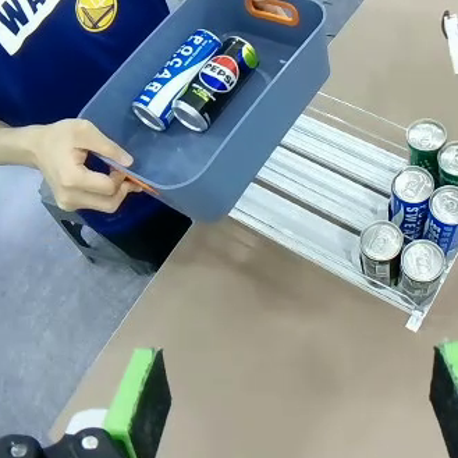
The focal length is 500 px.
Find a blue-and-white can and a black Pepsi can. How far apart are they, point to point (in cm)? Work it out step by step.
Blue-and-white can: pixel (171, 78), depth ≈ 57.4 cm
Black Pepsi can: pixel (217, 82), depth ≈ 56.4 cm
Gap in the image plane ≈ 5.9 cm
Depth gap = 57.4 - 56.4 = 1.0 cm
Distance = √(gap in the image plane² + depth gap²) = √(5.9² + 1.0²) = 6.0 cm
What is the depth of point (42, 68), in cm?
56.5
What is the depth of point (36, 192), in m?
1.980
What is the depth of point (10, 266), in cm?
182.4
